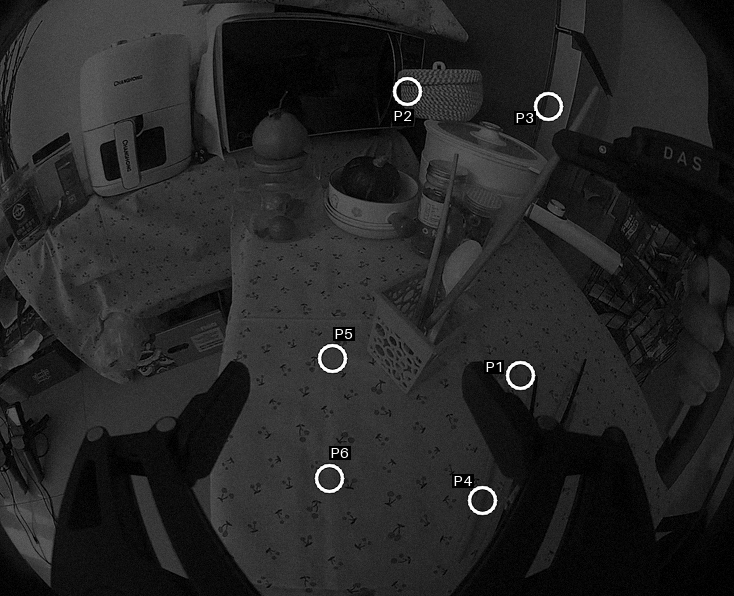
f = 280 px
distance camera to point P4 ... 187 millimeters
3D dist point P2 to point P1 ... 499 millimeters
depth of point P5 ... 299 millimeters
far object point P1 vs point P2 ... point P2
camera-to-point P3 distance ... 431 millimeters
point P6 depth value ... 208 millimeters
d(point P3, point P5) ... 697 millimeters
